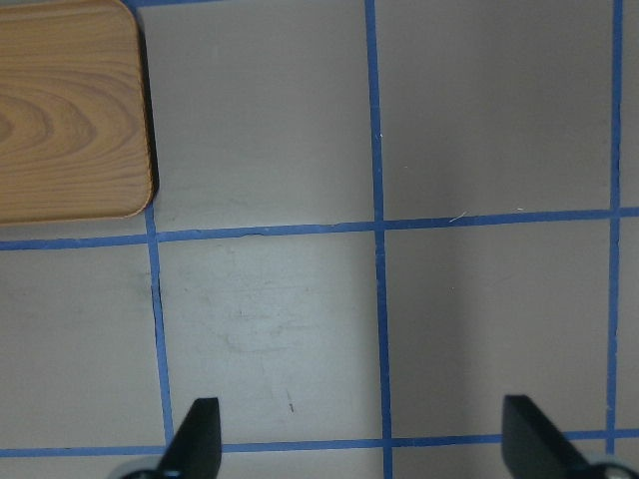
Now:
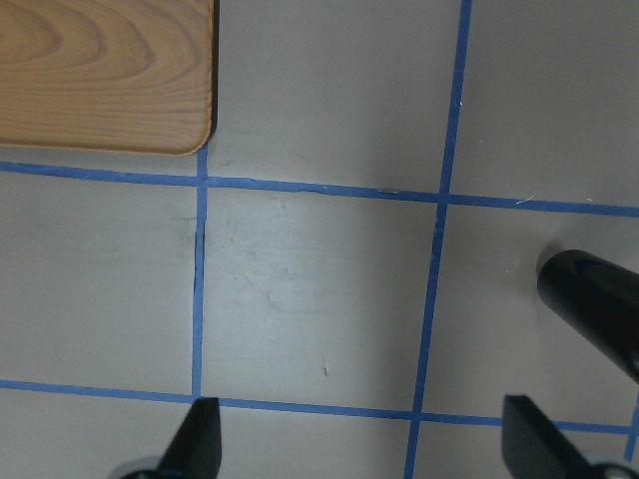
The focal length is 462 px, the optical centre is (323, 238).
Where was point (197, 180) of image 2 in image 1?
[147, 237]
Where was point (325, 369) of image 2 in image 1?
[291, 405]
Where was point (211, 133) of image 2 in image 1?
[154, 192]
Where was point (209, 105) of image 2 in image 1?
[148, 167]
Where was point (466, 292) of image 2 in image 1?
[416, 313]
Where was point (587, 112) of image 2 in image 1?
[502, 127]
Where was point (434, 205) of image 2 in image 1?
[372, 232]
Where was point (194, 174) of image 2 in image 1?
[143, 232]
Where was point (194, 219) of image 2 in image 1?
[148, 273]
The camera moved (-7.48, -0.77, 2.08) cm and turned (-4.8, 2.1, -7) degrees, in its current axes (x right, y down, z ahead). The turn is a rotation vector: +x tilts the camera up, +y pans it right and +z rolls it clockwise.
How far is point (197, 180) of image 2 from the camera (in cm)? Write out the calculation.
Same point in image 1: (147, 237)
Lens distortion: small
With the camera's turn undone = (147, 237) rotated by (4.8, -2.1, 7) degrees = (130, 175)
Shift in x = 130 - 197 = -67 px
Pixels from centre = 130 - 323 = -193 px
Depth = (focal length * move right - pixels from centre * move ahead) / shift = (462 * (-7.48) - (-193) * 2.08) / (-67) = (-3455.76 - (-401.44)) / (-67) = -3054.32 / (-67) = 45.6 cm
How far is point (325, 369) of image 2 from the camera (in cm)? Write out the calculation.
Same point in image 1: (291, 405)
Lens distortion: small
With the camera's turn undone = (291, 405) rotated by (4.8, -2.1, 7) degrees = (258, 357)
Shift in x = 258 - 325 = -67 px
Pixels from centre = 258 - 323 = -65 px
Depth = (focal length * move right - pixels from centre * move ahead) / shift = (462 * (-7.48) - (-65) * 2.08) / (-67) = (-3455.76 - (-135.2)) / (-67) = -3320.56 / (-67) = 49.6 cm
